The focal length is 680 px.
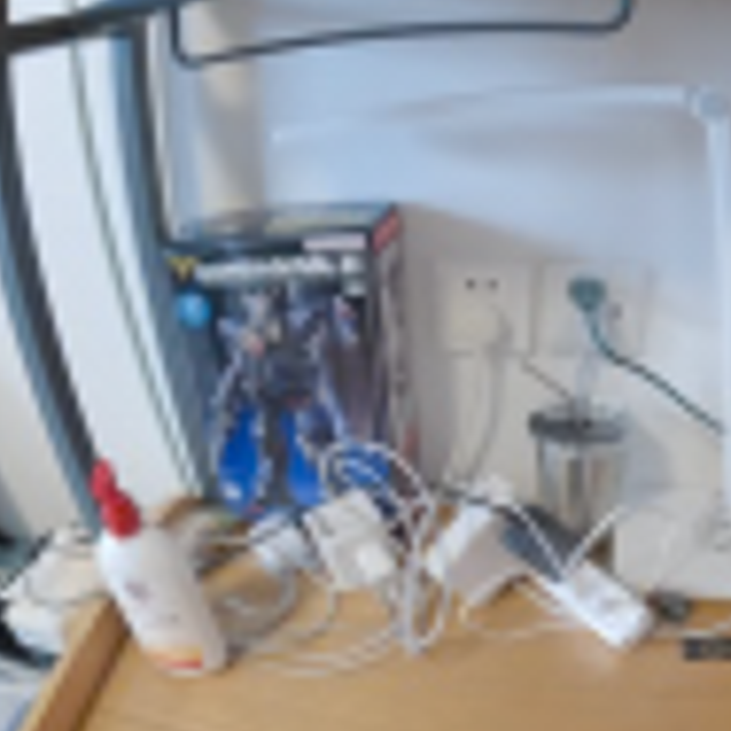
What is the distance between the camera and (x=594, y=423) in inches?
22.49

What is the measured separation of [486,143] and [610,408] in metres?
0.261

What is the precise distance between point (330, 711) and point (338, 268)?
350mm

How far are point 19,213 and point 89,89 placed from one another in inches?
9.65

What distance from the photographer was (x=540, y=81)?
1.662 ft

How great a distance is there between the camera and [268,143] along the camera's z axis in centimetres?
59.8

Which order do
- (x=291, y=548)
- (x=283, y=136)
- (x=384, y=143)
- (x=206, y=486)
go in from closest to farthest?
(x=283, y=136)
(x=384, y=143)
(x=291, y=548)
(x=206, y=486)

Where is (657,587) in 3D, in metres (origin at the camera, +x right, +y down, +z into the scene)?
(0.245, 0.184, 0.516)

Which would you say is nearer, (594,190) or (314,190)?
(594,190)

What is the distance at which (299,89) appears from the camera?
1.860 feet

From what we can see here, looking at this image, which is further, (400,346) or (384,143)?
(400,346)

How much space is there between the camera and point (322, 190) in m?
0.604

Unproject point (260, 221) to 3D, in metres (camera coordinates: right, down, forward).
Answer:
(-0.095, -0.128, 0.588)

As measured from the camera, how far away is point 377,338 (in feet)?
1.860

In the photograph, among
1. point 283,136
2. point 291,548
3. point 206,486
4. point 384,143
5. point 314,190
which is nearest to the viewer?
point 283,136

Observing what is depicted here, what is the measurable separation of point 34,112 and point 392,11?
1.343ft

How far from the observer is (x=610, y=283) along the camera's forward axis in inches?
22.05

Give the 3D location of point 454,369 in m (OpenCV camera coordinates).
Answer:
(0.084, 0.003, 0.642)

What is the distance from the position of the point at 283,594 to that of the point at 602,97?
500 mm

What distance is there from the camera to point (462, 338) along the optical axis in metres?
0.618

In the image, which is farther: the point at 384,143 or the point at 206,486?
the point at 206,486

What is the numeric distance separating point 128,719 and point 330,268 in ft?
1.360

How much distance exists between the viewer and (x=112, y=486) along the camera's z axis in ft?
1.519
